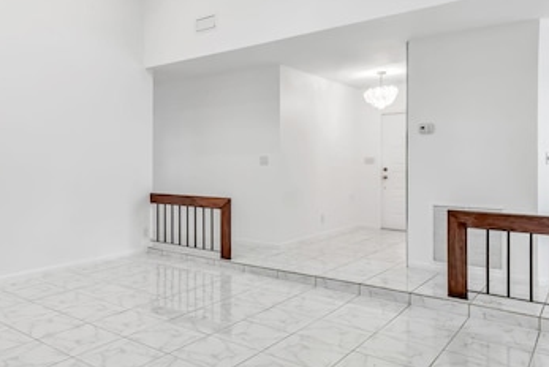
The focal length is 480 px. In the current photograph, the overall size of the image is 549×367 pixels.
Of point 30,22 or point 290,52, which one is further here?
point 290,52

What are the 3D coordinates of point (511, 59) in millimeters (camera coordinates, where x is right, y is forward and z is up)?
(2226, 5130, 1210)

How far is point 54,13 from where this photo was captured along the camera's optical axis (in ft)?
16.7

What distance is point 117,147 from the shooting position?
5.90 meters

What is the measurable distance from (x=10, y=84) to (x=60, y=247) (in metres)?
1.94

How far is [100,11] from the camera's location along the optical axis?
5602 mm

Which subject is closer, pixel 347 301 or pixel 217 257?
pixel 347 301

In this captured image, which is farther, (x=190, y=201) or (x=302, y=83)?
(x=302, y=83)

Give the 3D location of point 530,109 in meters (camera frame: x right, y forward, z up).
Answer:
(2.36, 5.07, 0.71)

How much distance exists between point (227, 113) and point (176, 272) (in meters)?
2.76

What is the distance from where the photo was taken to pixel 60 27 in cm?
517

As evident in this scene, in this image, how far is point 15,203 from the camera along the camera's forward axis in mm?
4798

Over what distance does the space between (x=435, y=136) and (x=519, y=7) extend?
4.86 ft

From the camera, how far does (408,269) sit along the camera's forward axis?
18.4ft

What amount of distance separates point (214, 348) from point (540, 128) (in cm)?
374

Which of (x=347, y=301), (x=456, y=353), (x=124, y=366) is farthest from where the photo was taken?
(x=347, y=301)

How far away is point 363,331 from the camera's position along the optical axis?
381 centimetres

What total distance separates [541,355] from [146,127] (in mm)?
4802

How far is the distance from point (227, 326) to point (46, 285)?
2152 mm

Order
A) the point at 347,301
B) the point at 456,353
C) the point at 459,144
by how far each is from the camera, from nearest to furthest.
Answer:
1. the point at 456,353
2. the point at 347,301
3. the point at 459,144

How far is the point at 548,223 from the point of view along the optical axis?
4171 millimetres

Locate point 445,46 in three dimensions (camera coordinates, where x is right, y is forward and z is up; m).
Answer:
(1.73, 5.42, 1.44)

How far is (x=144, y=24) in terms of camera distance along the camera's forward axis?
6161 mm
